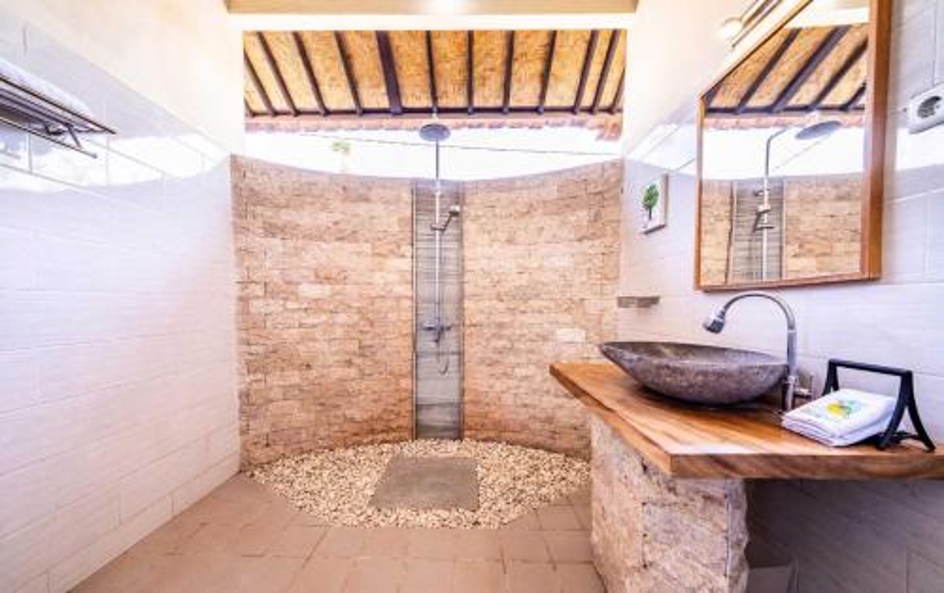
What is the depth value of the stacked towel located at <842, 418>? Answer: 90.5 centimetres.
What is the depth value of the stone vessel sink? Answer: 102.9 centimetres.
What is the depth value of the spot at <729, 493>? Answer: 101.4 centimetres.
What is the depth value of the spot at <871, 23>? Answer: 98.9 centimetres.
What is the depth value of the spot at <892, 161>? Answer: 96.5 centimetres.
